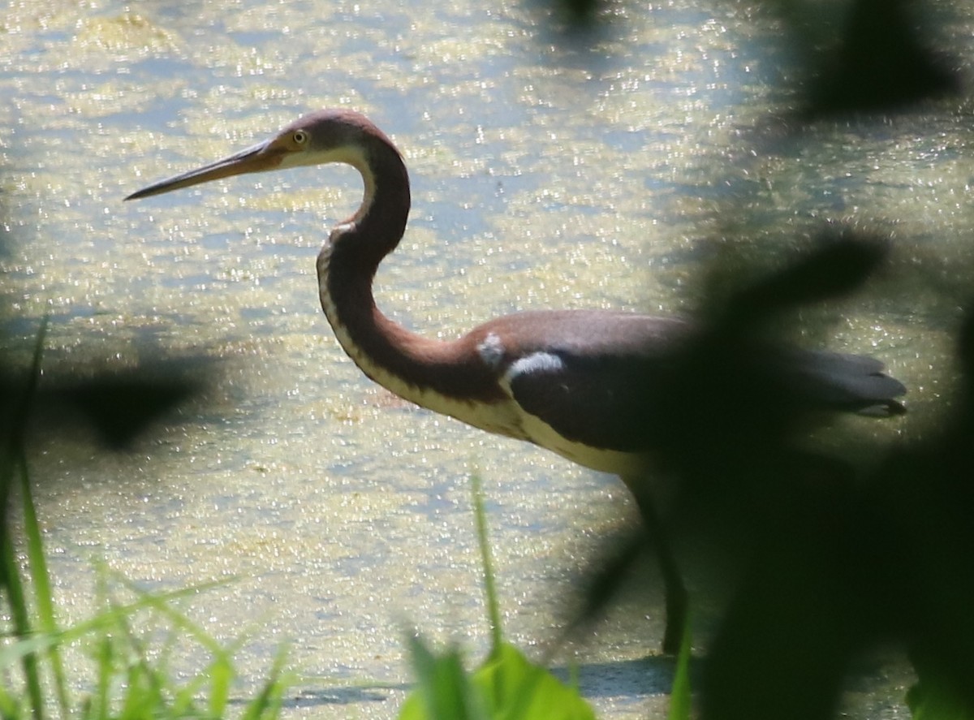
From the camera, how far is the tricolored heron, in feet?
5.0 feet.
